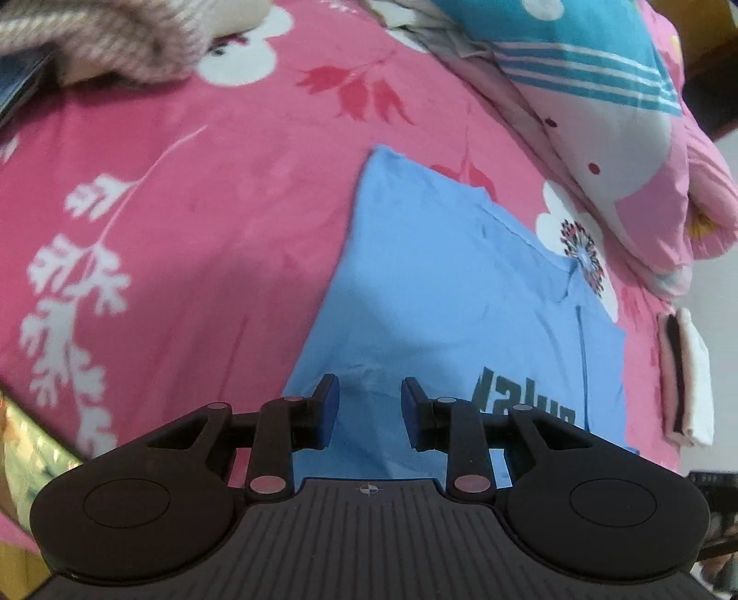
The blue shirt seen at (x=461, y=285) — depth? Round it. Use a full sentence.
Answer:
The blue shirt seen at (x=461, y=285) has a depth from the camera of 27 centimeters.
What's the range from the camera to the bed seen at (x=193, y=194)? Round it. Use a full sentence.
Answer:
The camera sees the bed seen at (x=193, y=194) at a depth of 18 centimeters.
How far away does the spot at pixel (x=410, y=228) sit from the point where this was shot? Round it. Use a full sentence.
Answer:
The spot at pixel (x=410, y=228) appears at a camera distance of 26 centimeters.
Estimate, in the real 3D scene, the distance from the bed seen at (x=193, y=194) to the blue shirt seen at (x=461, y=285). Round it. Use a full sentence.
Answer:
Measured point to point, the bed seen at (x=193, y=194) and the blue shirt seen at (x=461, y=285) are 21 centimeters apart.
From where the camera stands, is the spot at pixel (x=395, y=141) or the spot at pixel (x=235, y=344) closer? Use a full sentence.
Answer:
Of the spot at pixel (x=235, y=344) and the spot at pixel (x=395, y=141), the one nearer the lens is the spot at pixel (x=235, y=344).
